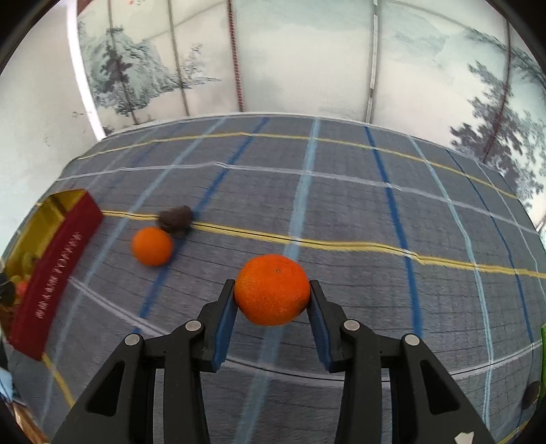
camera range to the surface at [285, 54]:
20.8 inches
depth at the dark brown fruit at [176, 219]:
6.9 inches
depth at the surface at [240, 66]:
23.6 inches
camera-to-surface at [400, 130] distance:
22.9 inches
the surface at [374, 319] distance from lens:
5.0 inches
